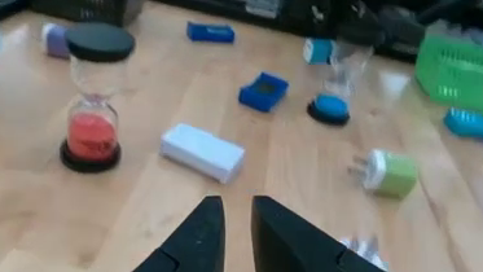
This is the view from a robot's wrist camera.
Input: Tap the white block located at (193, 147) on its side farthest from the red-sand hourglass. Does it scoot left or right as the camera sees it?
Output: left
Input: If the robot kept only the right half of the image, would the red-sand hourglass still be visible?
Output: no
